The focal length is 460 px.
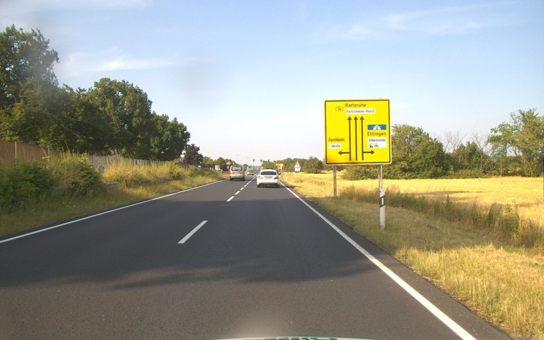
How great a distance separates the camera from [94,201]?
56.9ft

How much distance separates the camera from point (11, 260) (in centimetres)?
745

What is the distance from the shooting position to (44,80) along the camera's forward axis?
4794cm

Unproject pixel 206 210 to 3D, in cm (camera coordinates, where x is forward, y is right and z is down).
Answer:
(1605, -245, 146)

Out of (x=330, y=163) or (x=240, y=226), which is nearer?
(x=240, y=226)

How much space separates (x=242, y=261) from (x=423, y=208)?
14.5 meters

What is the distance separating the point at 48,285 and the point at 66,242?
3692 millimetres

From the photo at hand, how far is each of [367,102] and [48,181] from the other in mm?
15418

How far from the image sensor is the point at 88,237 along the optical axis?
9988 mm

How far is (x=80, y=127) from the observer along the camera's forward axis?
201 feet

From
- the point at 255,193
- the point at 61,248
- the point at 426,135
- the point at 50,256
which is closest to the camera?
the point at 50,256

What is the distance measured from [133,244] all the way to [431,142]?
199 feet

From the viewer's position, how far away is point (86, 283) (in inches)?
234

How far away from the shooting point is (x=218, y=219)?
13529mm

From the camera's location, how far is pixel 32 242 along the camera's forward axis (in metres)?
9.16

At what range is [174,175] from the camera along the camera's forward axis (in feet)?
135

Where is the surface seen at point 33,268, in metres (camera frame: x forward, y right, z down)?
(7.02, -3.73, 1.47)

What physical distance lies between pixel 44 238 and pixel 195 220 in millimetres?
4544

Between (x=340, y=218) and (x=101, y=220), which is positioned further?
(x=340, y=218)

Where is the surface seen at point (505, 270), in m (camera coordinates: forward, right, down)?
(6.94, 3.48, 1.49)

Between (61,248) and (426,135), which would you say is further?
(426,135)

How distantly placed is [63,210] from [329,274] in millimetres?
10807

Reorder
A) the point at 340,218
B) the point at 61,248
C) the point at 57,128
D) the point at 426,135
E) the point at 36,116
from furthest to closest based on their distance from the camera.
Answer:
the point at 426,135, the point at 57,128, the point at 36,116, the point at 340,218, the point at 61,248
